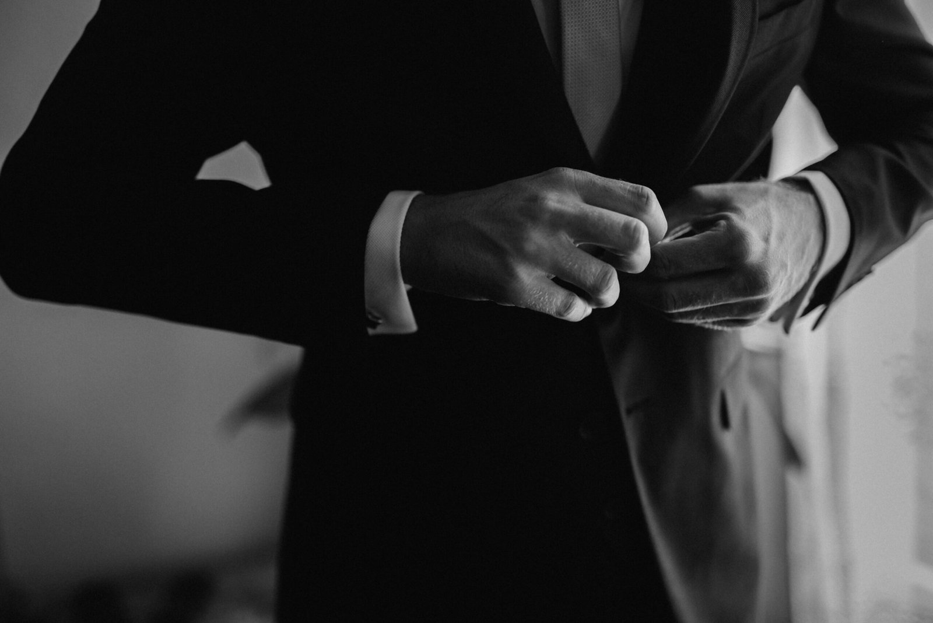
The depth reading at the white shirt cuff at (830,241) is thirty-three centimetres.
